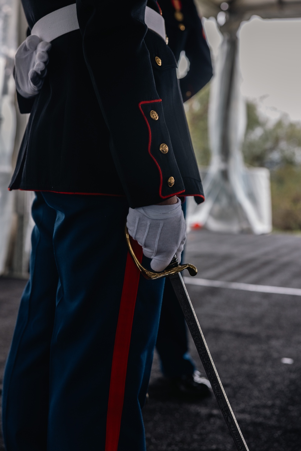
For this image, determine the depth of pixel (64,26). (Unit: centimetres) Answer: It's 132.5 centimetres away.
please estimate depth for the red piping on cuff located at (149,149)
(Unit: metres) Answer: Somewhere near 1.241 metres.
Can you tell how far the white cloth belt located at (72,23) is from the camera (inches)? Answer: Roughly 51.9 inches.
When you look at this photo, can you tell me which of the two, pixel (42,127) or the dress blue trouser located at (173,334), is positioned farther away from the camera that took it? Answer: Probably the dress blue trouser located at (173,334).
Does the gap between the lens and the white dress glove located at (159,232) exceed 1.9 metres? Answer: nope
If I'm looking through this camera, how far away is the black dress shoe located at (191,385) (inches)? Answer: About 80.7 inches.
